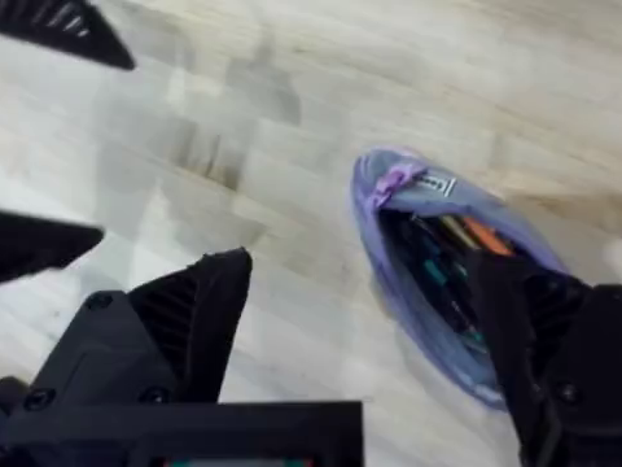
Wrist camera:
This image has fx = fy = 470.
Operator: Work out how far the bag at (389, 222) is from the camera's viewpoint.
Robot: around 13.4 inches
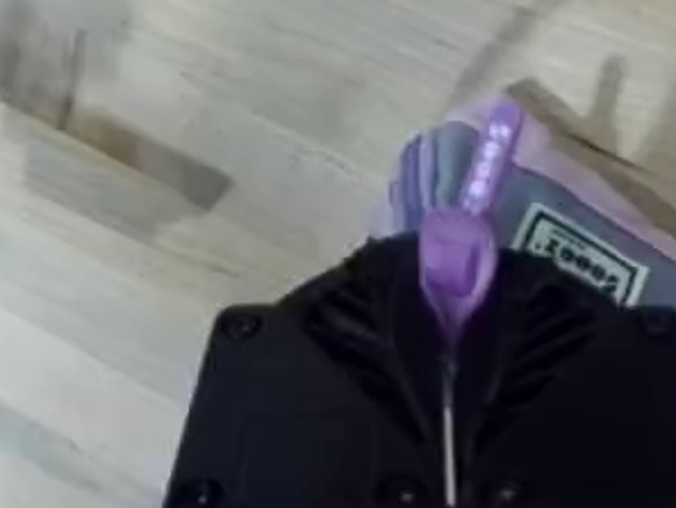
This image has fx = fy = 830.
Operator: Work out how far the surface at (576, 231) is from the camera's viewpoint.
Robot: around 8.8 inches
